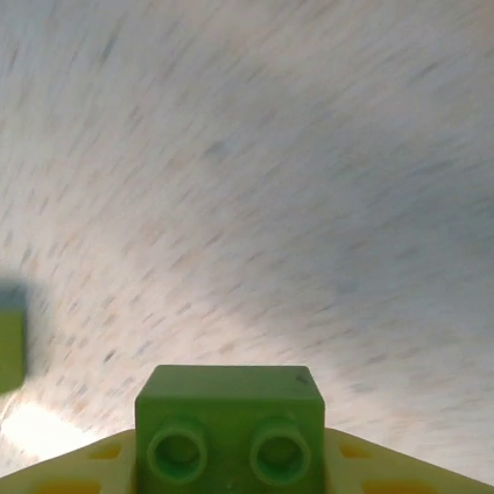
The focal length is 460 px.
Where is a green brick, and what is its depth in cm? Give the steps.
Location: (230, 437)
Edges: (138, 462), (323, 462)
Apparent size = 323 − 138 = 185 px
Real size ≈ 3.1 cm
Distance from the camera = focal length × real size ÷ apparent size = 460 × 3.1 ÷ 185 = 7.7 cm
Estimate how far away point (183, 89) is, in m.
0.182
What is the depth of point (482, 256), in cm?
17.0
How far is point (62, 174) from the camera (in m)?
0.186
